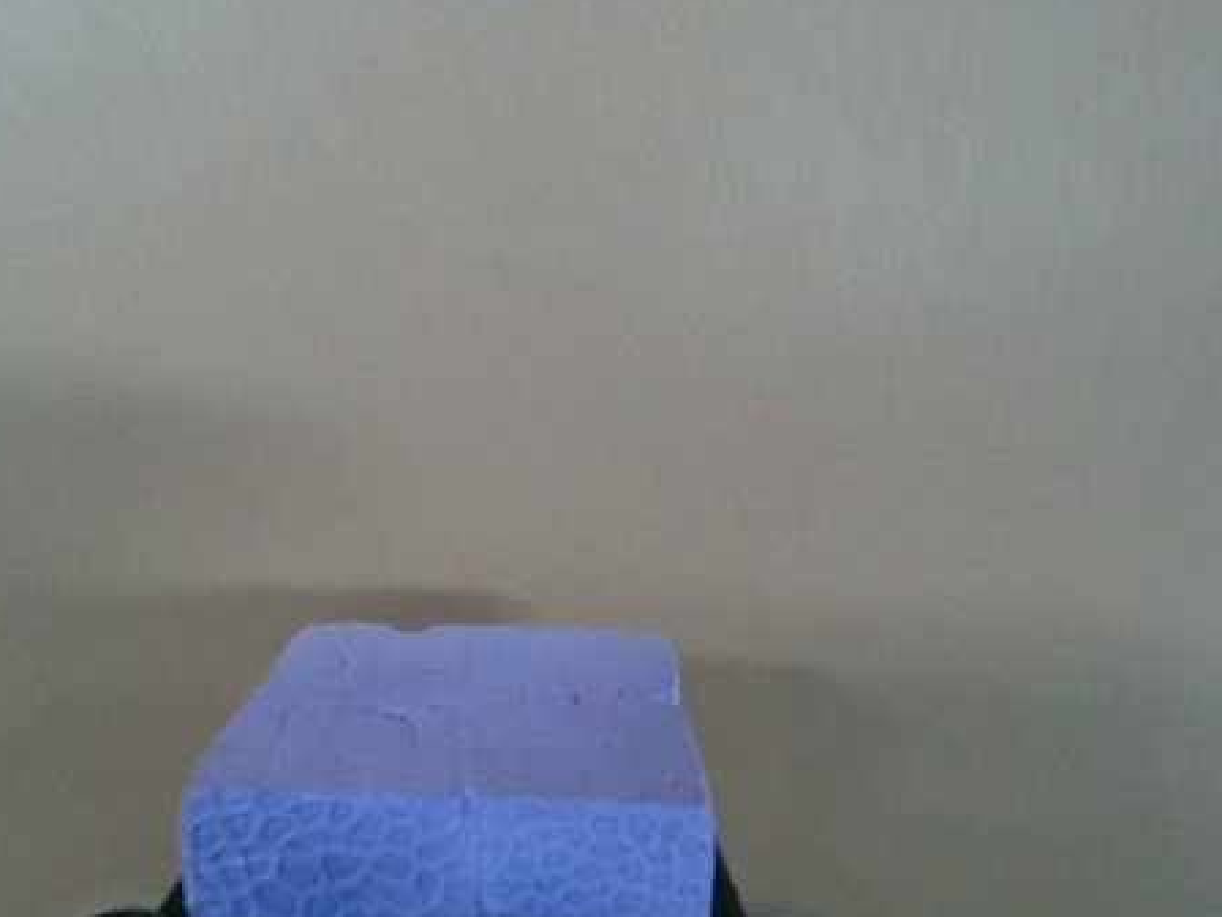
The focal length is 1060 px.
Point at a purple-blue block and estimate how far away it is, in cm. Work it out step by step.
Pixel: (450, 825)
Edges: (186, 872), (711, 872)
Apparent size = 711 - 186 = 525 px
Real size: about 5.6 cm
Distance from the camera = focal length * real size / apparent size = 1060 * 5.6 / 525 = 11.3 cm
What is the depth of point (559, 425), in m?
0.213
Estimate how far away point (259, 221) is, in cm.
20.7
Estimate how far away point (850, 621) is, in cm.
22.1
